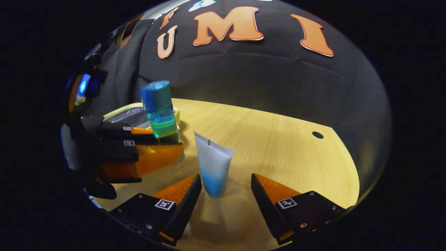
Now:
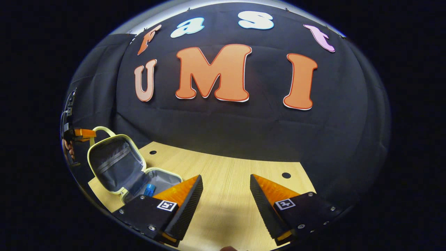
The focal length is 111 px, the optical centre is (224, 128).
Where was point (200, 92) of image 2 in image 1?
[216, 37]
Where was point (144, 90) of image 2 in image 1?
[165, 48]
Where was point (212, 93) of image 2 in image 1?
[226, 36]
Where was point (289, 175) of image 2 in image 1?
[321, 136]
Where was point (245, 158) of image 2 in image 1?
[266, 109]
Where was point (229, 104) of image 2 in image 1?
[245, 44]
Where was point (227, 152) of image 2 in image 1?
[245, 100]
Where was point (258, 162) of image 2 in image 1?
[282, 116]
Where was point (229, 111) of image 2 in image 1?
[245, 51]
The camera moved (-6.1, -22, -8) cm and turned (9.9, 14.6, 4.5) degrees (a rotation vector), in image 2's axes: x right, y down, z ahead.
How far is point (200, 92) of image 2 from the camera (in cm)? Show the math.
In image 1: (216, 37)
Lens distortion: too large to triangulate
Estimated depth ≈ 49.2 cm
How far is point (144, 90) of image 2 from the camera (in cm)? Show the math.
In image 1: (165, 48)
Lens distortion: too large to triangulate
Estimated depth ≈ 54.2 cm
